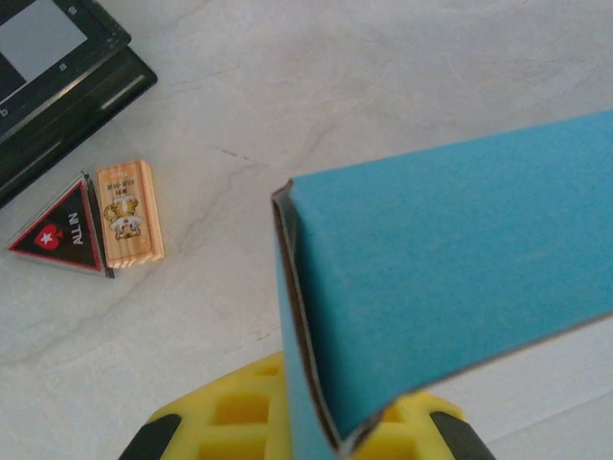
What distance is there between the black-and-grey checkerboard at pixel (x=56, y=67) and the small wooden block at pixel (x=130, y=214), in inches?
3.6 in
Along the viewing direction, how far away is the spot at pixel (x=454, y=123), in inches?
9.5 in
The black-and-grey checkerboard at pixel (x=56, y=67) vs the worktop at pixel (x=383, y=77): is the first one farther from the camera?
no
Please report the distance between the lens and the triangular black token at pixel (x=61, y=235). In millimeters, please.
222 mm
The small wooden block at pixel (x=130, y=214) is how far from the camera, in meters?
0.217 m
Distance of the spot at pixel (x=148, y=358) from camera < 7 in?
no
